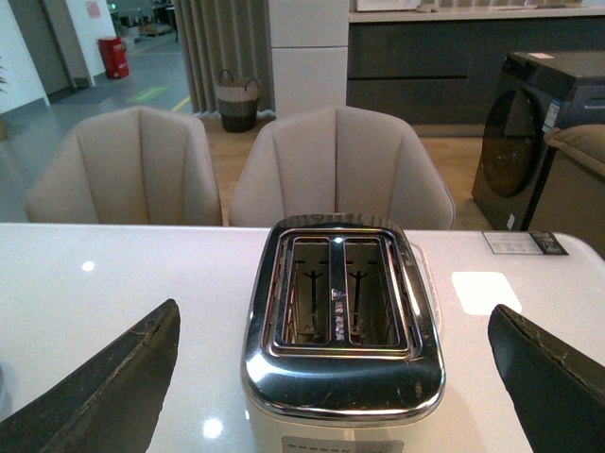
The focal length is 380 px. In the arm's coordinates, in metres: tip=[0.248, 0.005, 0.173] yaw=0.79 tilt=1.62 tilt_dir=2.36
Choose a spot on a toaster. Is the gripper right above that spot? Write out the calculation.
Toaster: pixel (340, 378)
Going straight down, the gripper lands: below the picture
Gap right in the picture ≈ 0.014 m
Gap up in the picture ≈ 0.105 m
Picture right, in the arm's axes = (cos(yaw), sin(yaw)) = (cos(0.79), sin(0.79)) = (0.704, 0.710)
Picture up, in the arm's axes = (-sin(yaw), cos(yaw)) = (-0.710, 0.704)
Move = gap right × picture right + gap up × picture up = 0.014 × (0.704, 0.710) + 0.105 × (-0.710, 0.704) = (-0.065, 0.084) m
New position = tip + move = (0.248, 0.005) + (-0.065, 0.084) = (0.183, 0.089) m
Distance to move = √((-0.065)² + 0.084²) = 0.106 m
Lined up (within 0.02 m)? 0.106 ≥ 0.02, so no
